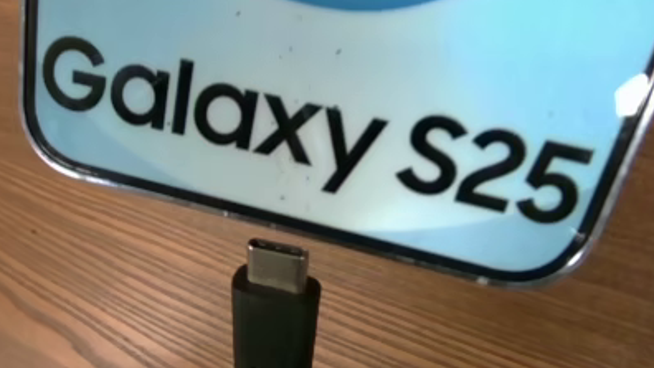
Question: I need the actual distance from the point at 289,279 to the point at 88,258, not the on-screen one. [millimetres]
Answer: 368 millimetres

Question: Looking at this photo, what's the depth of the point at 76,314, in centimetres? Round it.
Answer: 40 centimetres

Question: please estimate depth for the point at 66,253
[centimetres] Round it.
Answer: 41 centimetres

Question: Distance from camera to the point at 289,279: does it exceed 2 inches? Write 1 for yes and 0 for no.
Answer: 1

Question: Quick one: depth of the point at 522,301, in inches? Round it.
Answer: 11 inches

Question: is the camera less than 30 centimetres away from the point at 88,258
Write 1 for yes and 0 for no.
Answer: 0

